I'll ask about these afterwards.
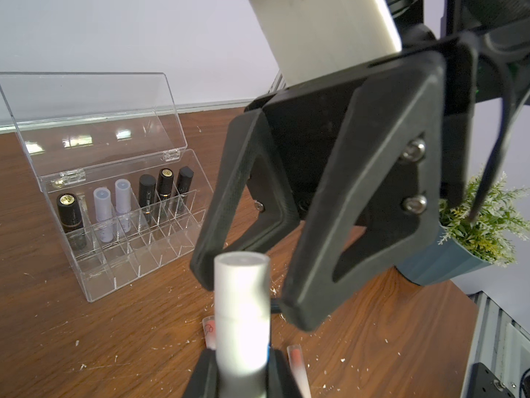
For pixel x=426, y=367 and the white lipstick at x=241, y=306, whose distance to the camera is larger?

I think pixel x=426, y=367.

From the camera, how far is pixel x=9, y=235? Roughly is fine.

Maybe 27 centimeters.

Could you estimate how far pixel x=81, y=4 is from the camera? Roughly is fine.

It's about 36 centimeters away.

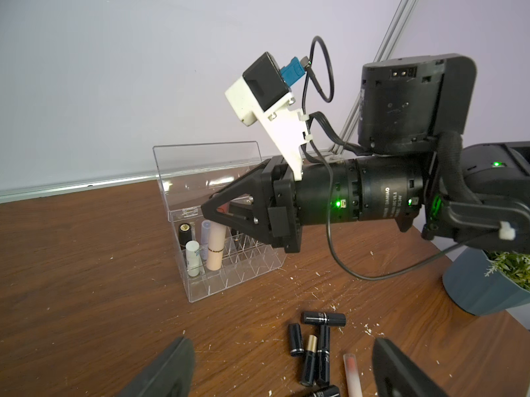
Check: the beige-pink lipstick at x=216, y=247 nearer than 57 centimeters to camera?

Yes

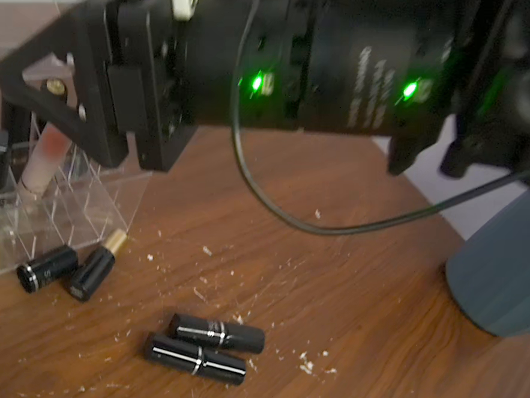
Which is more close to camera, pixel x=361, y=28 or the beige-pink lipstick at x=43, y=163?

Pixel x=361, y=28, I think.

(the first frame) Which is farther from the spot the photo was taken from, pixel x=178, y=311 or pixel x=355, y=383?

The more distant is pixel x=355, y=383.

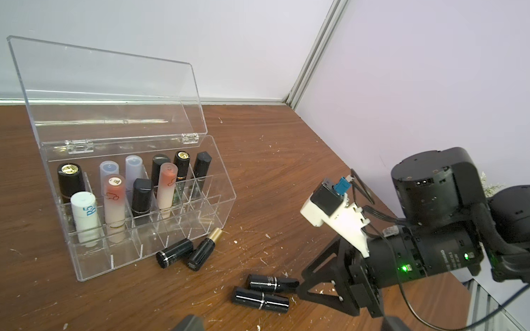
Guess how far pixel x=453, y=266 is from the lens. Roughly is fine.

Somewhere near 21 centimeters.

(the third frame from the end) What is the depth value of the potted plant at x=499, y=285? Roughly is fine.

Approximately 37 centimeters.

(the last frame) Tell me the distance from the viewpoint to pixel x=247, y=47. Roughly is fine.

61 centimeters from the camera.

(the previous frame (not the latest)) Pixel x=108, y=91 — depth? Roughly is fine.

Roughly 17 centimeters.

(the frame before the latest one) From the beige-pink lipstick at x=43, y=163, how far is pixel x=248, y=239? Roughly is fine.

Looks like 22 centimeters.

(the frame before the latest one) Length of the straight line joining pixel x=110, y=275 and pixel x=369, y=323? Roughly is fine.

Around 26 centimeters.

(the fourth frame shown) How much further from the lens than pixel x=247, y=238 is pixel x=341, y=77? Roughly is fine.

31 centimeters.

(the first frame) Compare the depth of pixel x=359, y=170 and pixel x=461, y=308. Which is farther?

It's pixel x=461, y=308.

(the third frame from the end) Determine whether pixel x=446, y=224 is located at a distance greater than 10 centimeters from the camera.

Yes

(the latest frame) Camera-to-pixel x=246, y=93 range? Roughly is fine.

That's 71 centimeters.

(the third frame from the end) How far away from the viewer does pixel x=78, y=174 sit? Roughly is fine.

About 49 centimeters from the camera.

